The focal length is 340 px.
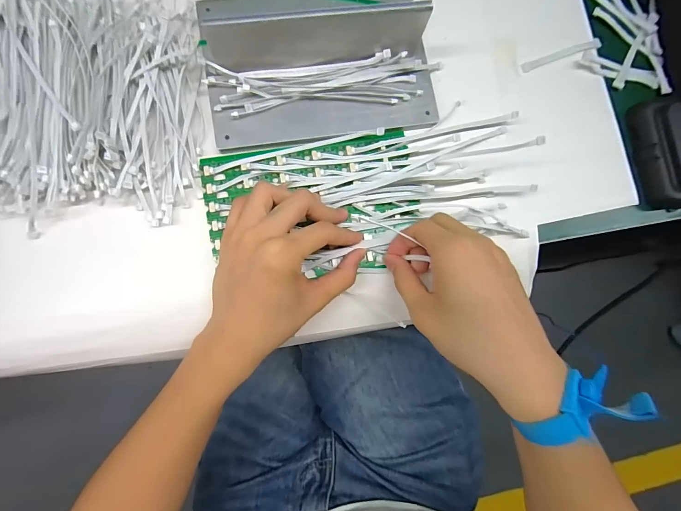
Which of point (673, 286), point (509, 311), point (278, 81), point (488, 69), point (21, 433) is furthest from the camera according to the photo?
point (21, 433)

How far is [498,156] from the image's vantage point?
12.30 inches

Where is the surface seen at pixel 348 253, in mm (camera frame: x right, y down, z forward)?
(7, -2, 279)

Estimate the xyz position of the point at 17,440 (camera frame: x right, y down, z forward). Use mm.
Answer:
(-1315, 752, 1367)

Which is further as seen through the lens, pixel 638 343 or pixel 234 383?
pixel 638 343

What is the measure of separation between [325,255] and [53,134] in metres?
0.233

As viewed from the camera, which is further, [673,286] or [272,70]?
[673,286]

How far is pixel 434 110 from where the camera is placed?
306 millimetres

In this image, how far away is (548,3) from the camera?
33.4cm

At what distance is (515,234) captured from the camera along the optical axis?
30.4cm

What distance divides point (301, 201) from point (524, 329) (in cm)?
17.2

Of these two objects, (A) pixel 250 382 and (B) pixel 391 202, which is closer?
(B) pixel 391 202

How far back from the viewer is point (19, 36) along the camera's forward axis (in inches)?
10.37

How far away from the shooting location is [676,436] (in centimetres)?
137.1

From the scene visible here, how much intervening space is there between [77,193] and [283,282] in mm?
186

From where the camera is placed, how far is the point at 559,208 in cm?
31.4

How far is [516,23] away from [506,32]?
1.3cm

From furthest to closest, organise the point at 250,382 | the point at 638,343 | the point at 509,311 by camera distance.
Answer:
the point at 638,343 > the point at 250,382 > the point at 509,311

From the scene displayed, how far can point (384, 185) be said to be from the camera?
28.5 cm

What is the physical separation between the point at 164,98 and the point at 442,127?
0.810ft

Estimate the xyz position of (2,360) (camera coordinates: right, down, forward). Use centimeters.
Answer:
(-28.4, 8.8, 28.2)

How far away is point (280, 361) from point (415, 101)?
33.1 cm

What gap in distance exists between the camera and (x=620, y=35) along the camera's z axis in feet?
1.109
